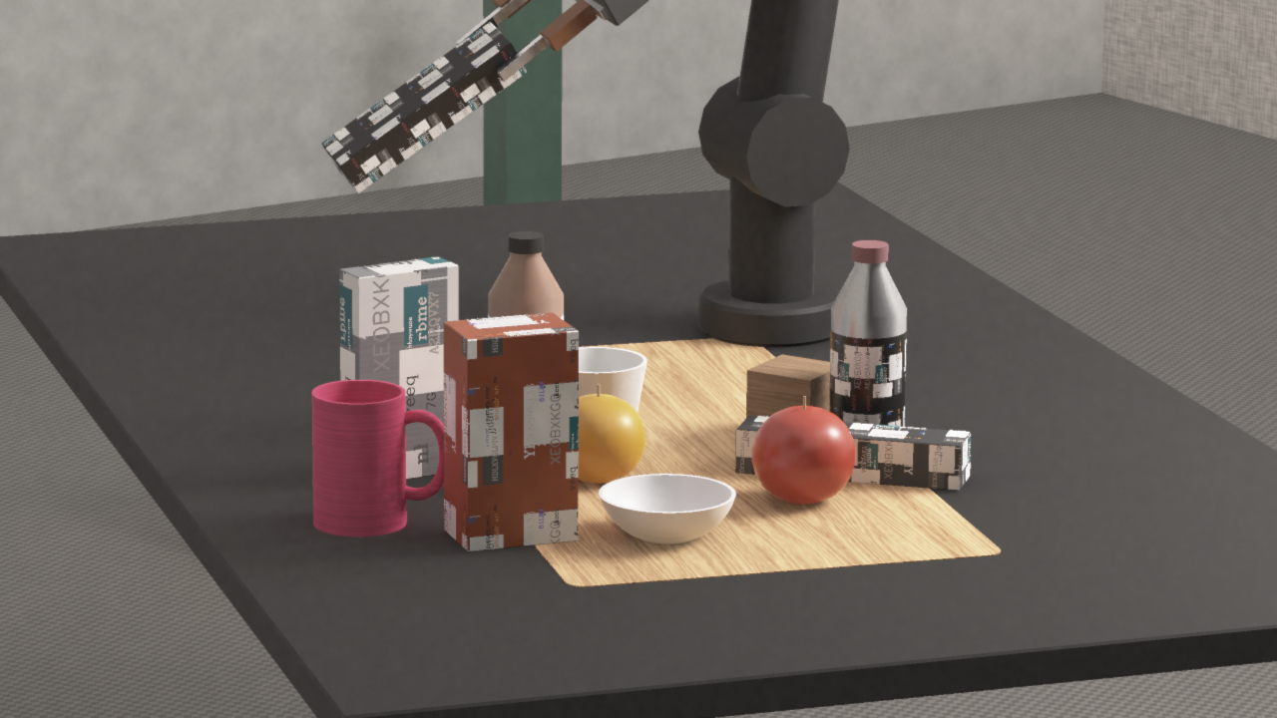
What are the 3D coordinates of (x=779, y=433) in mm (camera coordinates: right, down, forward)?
(113, 60, 3666)

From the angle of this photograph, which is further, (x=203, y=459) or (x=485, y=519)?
(x=203, y=459)

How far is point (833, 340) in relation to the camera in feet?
12.49

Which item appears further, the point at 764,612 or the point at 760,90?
the point at 760,90

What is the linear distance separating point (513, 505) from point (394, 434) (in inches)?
4.46

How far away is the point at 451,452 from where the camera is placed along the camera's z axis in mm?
3585

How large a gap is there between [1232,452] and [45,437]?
9.093 ft

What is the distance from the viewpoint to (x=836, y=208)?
4.73 metres

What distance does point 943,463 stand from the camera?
12.251ft

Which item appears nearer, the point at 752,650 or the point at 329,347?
the point at 752,650

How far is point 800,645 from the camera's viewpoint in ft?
11.00

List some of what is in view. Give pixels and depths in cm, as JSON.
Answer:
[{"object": "box", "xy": [422, 108], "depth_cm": 402.3}]

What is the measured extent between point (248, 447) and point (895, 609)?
2.220 feet

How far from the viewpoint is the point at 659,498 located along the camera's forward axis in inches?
143.69

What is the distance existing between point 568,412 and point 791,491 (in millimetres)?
216

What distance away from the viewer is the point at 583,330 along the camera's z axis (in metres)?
4.24

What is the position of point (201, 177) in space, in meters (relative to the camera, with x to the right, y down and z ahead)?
(-0.727, -0.303, 7.591)

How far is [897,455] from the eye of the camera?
3742mm
